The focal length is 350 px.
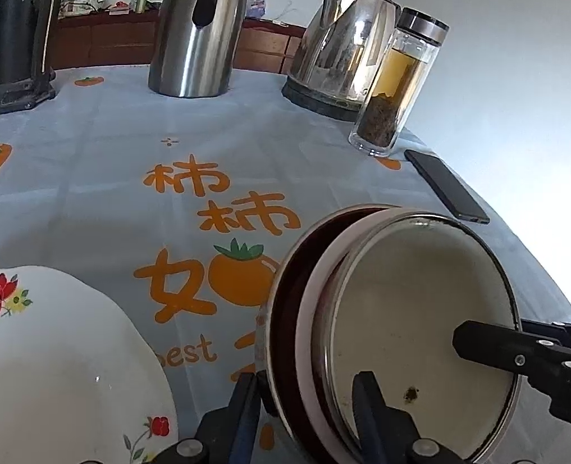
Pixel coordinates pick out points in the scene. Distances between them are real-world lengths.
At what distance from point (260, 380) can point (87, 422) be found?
0.336 feet

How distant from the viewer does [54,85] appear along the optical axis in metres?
0.454

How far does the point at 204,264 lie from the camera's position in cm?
23.3

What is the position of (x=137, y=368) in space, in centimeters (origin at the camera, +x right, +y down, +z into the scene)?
(-6.3, 5.4, 12.7)

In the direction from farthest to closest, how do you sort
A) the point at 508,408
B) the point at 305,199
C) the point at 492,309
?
the point at 305,199, the point at 492,309, the point at 508,408

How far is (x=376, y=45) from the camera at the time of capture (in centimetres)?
50.4

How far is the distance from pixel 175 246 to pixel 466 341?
0.196 m

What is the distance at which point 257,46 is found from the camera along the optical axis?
1.947m

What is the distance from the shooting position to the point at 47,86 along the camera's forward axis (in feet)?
1.285

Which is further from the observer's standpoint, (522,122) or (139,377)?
(522,122)

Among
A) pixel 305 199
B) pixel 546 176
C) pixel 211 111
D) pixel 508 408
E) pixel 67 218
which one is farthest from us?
pixel 546 176

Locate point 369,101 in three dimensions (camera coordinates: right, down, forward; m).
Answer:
(0.113, -0.185, 0.449)

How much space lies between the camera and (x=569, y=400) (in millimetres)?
74

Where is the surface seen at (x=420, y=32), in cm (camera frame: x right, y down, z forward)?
(16.3, -26.1, 36.3)

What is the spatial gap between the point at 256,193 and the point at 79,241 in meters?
0.160

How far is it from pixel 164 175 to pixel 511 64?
6.002ft

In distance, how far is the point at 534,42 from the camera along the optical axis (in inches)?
46.65

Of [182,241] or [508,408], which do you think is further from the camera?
[182,241]

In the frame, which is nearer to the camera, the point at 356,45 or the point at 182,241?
the point at 182,241

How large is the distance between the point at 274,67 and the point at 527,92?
1.494 meters

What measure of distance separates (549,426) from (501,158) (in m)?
1.645

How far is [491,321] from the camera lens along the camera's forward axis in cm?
14.3

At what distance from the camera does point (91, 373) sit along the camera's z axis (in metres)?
0.136
